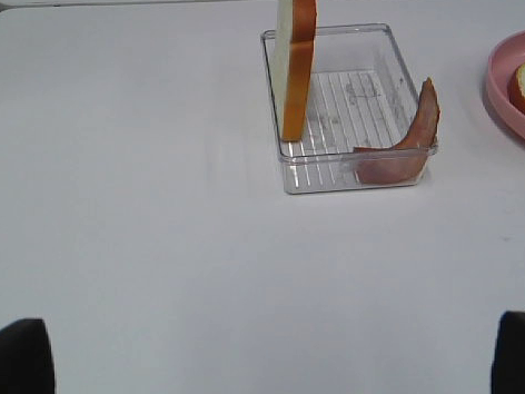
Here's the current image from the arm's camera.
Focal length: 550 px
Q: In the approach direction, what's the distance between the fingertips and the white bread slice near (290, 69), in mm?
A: 377 millimetres more.
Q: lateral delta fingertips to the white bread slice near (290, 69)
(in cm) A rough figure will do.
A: Estimate: 2 centimetres to the right.
